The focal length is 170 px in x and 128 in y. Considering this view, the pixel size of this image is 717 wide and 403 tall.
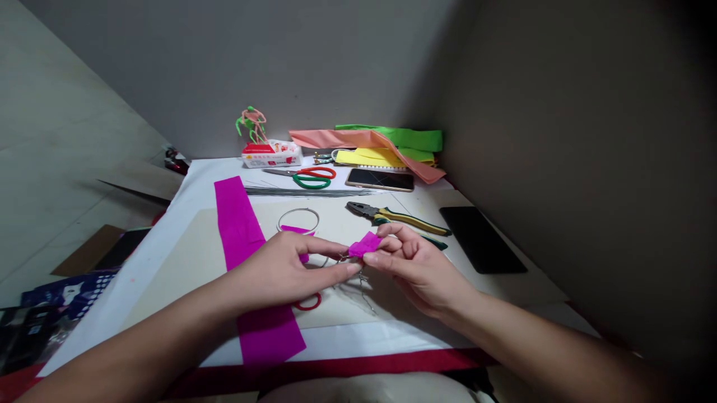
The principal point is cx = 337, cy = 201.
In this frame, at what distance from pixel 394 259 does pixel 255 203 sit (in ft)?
1.114

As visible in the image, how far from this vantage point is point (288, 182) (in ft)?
1.540

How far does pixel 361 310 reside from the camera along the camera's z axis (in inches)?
9.33

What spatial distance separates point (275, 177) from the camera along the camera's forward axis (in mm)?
486

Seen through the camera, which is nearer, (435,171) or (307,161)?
(435,171)

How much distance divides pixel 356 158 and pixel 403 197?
215 mm

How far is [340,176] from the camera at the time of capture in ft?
1.565

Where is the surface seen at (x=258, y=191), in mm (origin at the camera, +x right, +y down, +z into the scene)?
(-199, -34, 442)

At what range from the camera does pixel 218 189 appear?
45.9 centimetres

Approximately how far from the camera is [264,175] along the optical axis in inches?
19.47

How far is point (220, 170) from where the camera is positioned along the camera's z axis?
1.759 feet

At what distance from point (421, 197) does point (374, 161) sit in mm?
195

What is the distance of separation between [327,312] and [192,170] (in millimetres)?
643

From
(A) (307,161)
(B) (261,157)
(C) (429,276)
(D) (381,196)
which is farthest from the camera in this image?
(A) (307,161)

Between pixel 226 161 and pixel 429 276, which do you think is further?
pixel 226 161

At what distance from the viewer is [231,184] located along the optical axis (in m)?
0.467

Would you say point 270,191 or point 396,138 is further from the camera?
point 396,138

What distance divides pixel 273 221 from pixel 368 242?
228mm

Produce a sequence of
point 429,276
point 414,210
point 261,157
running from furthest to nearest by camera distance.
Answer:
point 261,157, point 414,210, point 429,276

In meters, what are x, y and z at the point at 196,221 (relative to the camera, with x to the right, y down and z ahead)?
(-0.297, 0.056, 0.366)

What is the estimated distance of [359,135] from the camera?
1.665 feet

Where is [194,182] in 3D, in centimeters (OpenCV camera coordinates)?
(-41.5, -7.5, 50.6)

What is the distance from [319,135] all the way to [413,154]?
284mm
